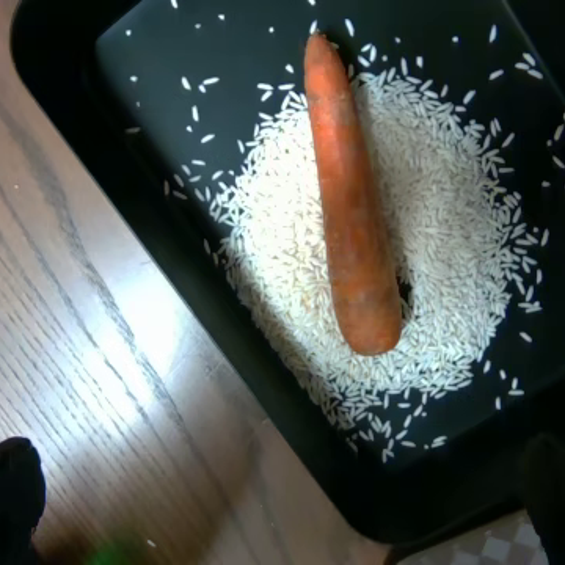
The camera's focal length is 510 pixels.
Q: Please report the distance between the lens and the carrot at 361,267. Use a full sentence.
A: The estimated depth of the carrot at 361,267 from the camera is 21.0 cm.
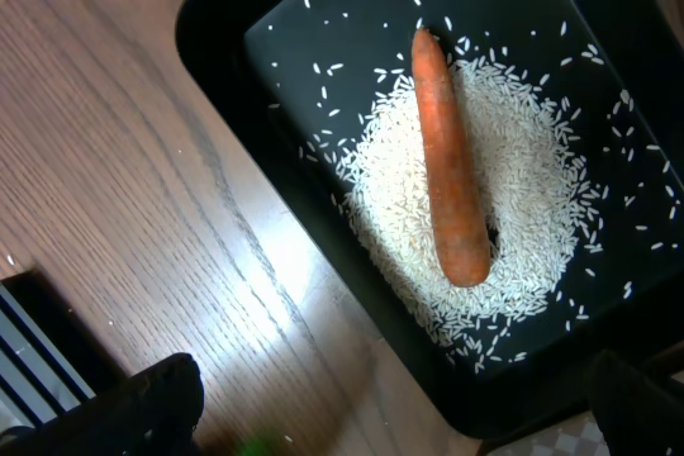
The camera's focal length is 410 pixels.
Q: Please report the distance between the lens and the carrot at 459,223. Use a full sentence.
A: The estimated depth of the carrot at 459,223 from the camera is 21.1 cm.
